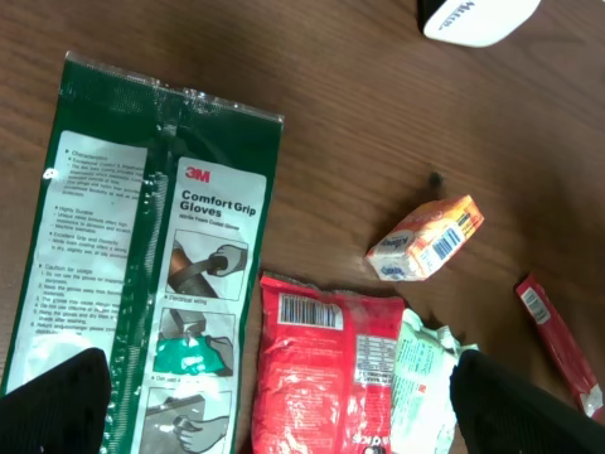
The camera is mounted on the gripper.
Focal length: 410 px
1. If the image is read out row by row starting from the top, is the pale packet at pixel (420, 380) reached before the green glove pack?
no
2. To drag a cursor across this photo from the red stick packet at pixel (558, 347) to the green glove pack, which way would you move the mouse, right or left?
left
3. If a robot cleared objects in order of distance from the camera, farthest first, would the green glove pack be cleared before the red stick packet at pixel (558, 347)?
no
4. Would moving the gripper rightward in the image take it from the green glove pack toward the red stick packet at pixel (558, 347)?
yes
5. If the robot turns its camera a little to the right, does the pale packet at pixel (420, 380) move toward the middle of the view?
yes
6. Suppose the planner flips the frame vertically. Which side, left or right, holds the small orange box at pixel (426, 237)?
right
